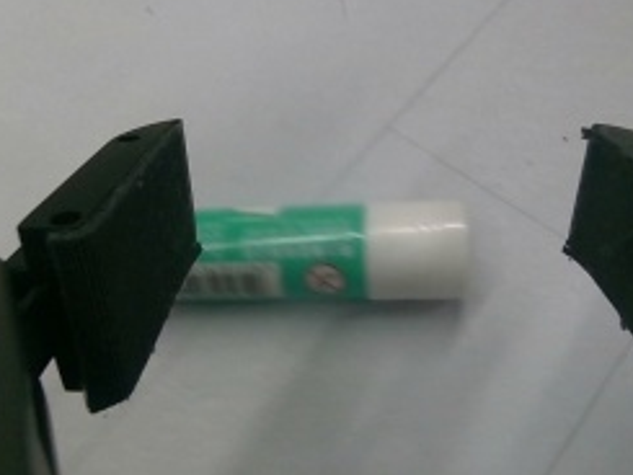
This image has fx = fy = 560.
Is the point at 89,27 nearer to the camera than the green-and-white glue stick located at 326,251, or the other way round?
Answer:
the green-and-white glue stick located at 326,251
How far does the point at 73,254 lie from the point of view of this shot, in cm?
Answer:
7.3 centimeters
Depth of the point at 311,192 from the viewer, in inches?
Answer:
6.9 inches
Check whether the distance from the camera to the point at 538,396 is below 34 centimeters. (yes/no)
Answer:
yes
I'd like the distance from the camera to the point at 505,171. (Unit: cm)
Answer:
16.7 centimeters
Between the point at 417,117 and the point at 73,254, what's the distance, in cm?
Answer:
13.1 centimeters
